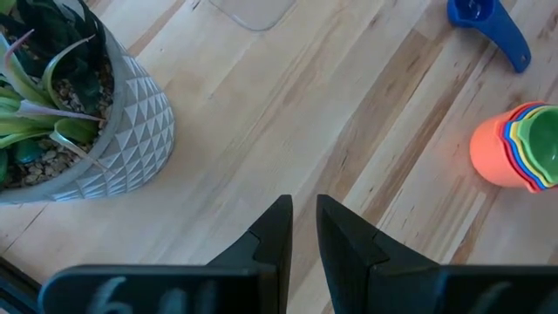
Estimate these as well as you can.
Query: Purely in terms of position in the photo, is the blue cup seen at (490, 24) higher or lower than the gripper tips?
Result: higher
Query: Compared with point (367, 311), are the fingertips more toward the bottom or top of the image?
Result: top
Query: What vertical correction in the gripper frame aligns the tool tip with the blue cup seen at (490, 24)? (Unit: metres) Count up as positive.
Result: +0.091
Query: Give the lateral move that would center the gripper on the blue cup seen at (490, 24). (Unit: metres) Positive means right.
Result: +0.227
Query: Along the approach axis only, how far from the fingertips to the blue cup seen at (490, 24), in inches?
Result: 10.1
